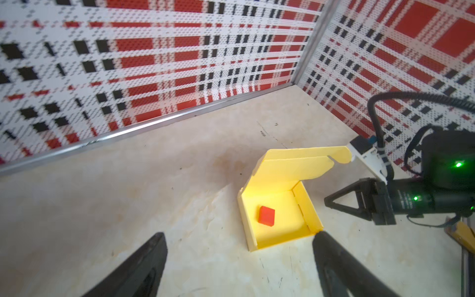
The approach-axis offset between the TCP and the box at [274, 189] is 9.2 in.
The fingertips would come level with the small red block after a forward move of 7.6 in.
To line the gripper up with the small red block, it needs to move 2.2 in right.
